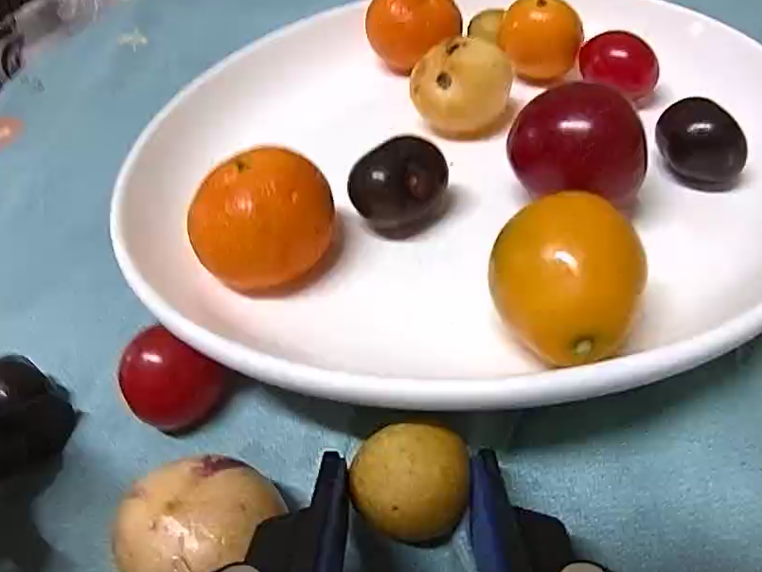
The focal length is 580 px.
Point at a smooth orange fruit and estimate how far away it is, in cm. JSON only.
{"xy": [259, 214], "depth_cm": 15.3}
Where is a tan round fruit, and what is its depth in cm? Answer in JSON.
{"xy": [191, 517], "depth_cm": 10.4}
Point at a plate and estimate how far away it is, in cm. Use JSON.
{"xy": [397, 325], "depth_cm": 15.9}
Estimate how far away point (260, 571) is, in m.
0.083
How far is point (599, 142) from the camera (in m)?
0.150
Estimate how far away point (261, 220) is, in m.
0.153
